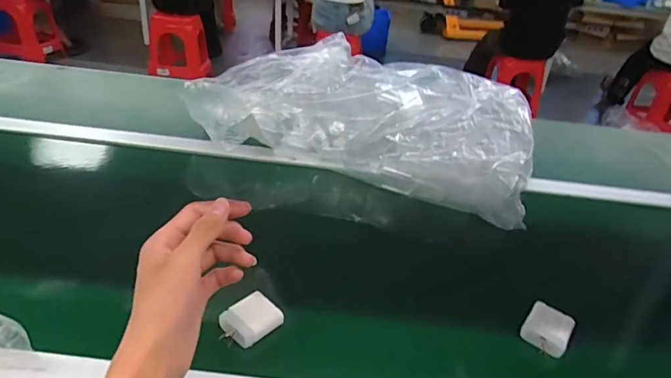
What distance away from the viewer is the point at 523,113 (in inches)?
31.33

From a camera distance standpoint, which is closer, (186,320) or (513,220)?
(186,320)

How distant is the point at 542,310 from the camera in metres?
0.488

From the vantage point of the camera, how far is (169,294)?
1.062ft

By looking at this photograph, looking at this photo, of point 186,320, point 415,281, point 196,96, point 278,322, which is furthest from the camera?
point 196,96

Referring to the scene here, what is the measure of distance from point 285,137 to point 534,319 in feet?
1.542

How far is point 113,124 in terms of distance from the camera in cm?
102.4

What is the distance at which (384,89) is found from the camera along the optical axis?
30.05 inches

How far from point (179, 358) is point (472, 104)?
61.6 centimetres

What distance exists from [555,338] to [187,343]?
1.149 ft

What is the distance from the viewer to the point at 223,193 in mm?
834

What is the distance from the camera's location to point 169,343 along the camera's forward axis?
0.315 metres

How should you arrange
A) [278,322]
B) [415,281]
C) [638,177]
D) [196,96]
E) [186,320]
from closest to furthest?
[186,320], [278,322], [415,281], [196,96], [638,177]

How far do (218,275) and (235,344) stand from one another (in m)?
0.079

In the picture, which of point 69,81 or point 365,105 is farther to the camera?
point 69,81

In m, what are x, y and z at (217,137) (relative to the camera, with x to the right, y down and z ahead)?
(-0.184, -0.080, 0.745)

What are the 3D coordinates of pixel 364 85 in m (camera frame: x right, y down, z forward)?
(0.050, -0.174, 0.803)

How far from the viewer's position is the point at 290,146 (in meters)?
0.775

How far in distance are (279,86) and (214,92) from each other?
0.101 metres

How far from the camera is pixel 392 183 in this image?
70.0 cm

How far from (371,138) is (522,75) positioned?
7.668ft

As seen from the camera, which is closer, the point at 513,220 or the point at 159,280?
the point at 159,280

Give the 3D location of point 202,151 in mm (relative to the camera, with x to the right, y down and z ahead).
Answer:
(-208, -58, 751)
